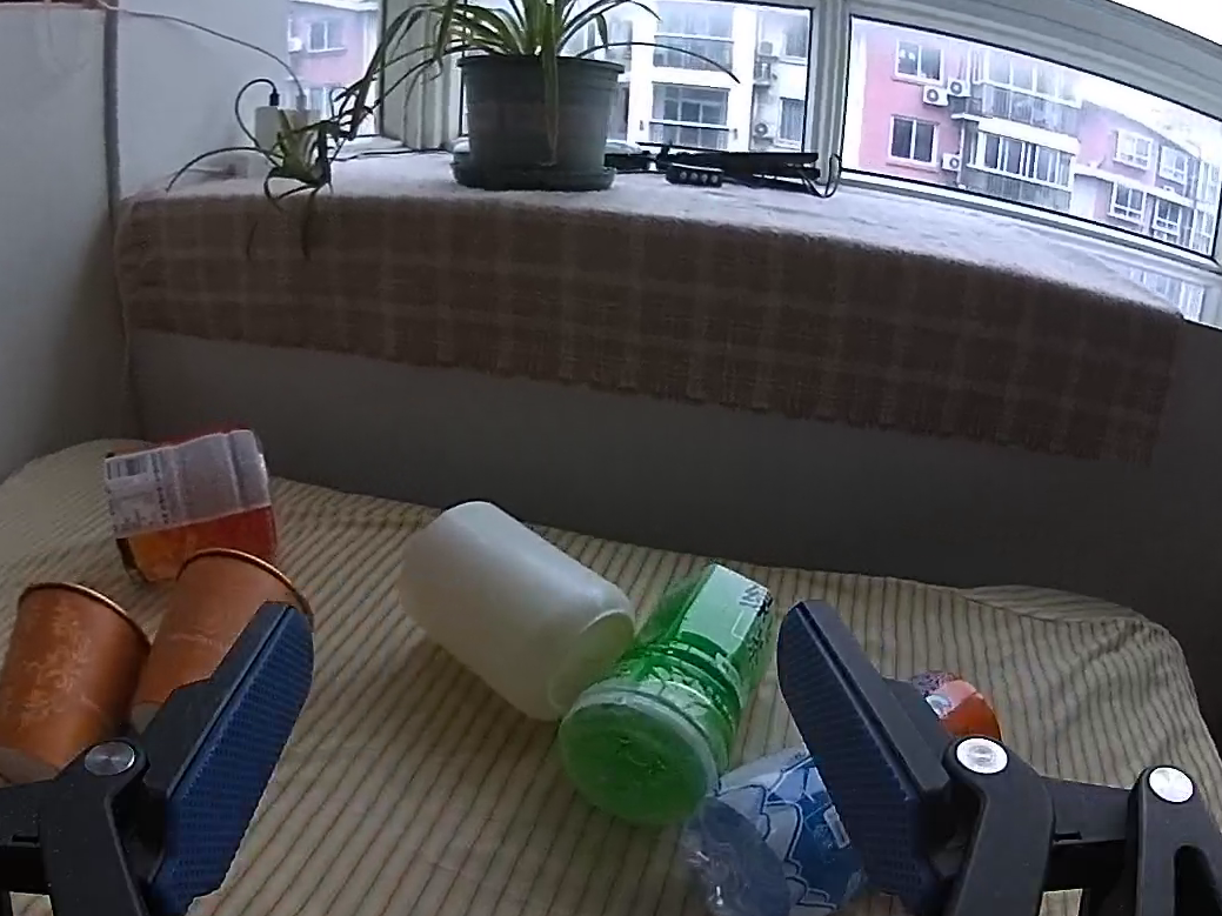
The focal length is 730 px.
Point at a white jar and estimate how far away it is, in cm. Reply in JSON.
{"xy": [516, 609], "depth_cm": 30.0}
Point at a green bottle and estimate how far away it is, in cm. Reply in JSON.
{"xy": [648, 736], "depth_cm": 24.5}
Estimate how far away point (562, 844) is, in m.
0.25
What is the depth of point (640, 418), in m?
0.54
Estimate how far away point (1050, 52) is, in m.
0.92
